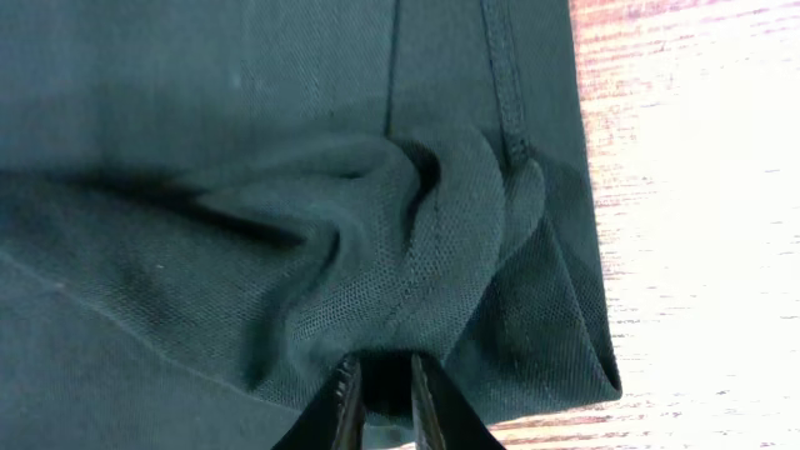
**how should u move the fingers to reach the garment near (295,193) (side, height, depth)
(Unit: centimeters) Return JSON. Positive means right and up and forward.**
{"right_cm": -3, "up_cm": 3, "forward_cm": 3}

